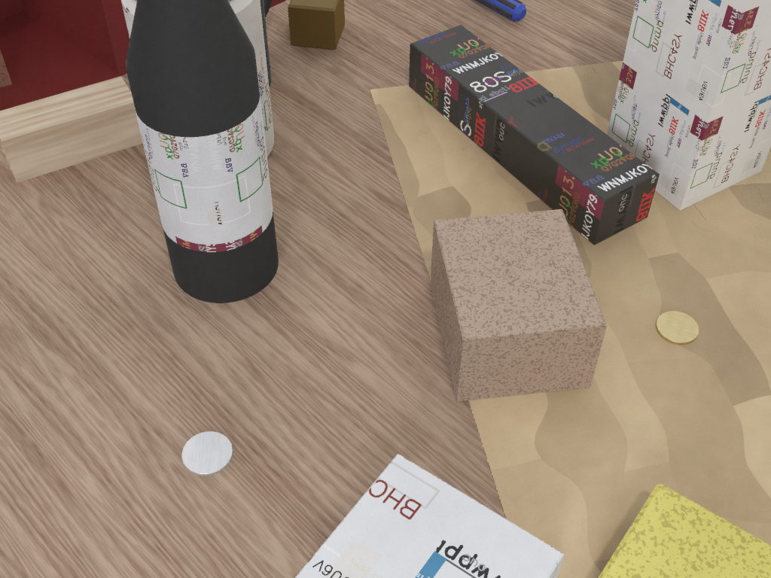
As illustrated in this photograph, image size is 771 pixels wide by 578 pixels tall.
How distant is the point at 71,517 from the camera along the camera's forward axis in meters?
0.43

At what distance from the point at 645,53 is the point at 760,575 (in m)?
0.30

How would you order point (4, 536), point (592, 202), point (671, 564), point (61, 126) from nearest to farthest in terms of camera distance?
point (671, 564), point (4, 536), point (592, 202), point (61, 126)

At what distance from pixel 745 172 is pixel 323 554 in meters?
0.37

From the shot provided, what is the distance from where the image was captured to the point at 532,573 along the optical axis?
1.266ft

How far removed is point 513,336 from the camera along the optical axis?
0.44 meters

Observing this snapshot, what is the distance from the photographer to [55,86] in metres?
1.67

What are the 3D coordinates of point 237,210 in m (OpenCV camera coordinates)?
(-0.075, -0.040, 0.478)

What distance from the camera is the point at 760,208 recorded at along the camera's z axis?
0.58m

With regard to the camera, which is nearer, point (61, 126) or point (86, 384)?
point (86, 384)

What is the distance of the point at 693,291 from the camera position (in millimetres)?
528

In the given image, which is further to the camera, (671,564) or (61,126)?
(61,126)

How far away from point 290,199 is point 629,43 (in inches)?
8.74

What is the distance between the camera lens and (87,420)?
0.47 metres

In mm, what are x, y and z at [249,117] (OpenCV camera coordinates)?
(-65, -82, 449)

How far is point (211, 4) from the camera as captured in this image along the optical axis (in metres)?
0.41

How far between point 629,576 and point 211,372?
228 mm
